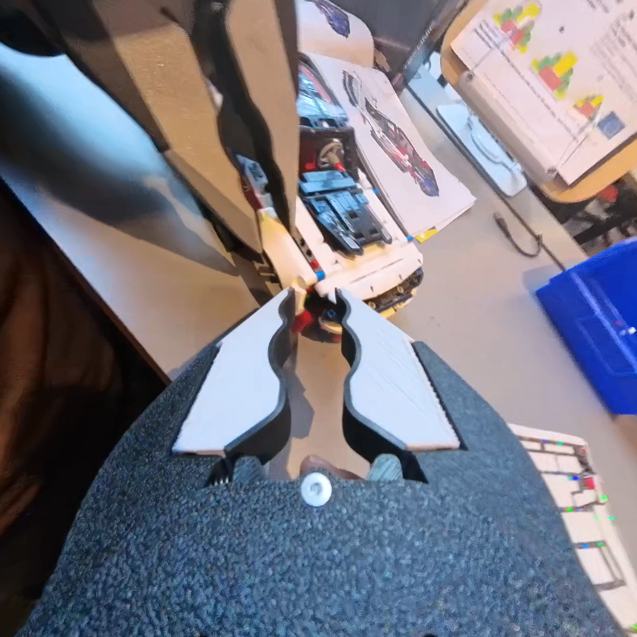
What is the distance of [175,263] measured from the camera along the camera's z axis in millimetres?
171

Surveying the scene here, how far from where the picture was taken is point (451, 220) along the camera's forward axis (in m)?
0.361

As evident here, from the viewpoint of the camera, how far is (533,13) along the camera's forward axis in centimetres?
37.4

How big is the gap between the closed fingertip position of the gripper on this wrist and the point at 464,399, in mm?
96

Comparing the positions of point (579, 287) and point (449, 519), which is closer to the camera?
point (449, 519)

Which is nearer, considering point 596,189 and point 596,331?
point 596,331

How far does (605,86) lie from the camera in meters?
0.377

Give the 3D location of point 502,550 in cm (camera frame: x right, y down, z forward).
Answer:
(3.0, 3.8, 4.4)

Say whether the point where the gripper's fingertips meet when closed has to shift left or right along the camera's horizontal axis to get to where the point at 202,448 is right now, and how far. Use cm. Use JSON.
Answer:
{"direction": "left", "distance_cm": 2.7}

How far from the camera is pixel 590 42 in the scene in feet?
1.208

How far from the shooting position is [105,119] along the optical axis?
0.615 feet

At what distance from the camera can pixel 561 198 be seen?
1.417ft

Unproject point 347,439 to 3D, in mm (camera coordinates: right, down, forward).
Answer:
(8, 36, 79)

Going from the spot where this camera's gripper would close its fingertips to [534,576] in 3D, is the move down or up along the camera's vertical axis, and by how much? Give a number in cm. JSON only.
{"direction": "down", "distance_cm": 5.4}

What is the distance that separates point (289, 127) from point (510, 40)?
1.631ft

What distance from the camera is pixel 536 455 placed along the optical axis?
0.251 metres

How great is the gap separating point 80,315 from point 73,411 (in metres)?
0.061

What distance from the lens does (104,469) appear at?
5.8cm

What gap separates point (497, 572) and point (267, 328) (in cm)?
8.6

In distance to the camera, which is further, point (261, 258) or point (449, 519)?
point (261, 258)

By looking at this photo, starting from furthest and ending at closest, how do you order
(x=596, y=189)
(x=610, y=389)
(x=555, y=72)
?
(x=596, y=189)
(x=555, y=72)
(x=610, y=389)

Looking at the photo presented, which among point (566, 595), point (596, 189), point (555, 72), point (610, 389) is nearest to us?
point (566, 595)

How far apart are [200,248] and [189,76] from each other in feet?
0.321

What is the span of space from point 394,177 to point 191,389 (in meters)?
0.341

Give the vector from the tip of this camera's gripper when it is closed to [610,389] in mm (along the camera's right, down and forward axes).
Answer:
(372, 104, 187)

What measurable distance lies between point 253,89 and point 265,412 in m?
0.133

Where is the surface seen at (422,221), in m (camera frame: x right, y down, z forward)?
(0.127, -0.118, 0.326)
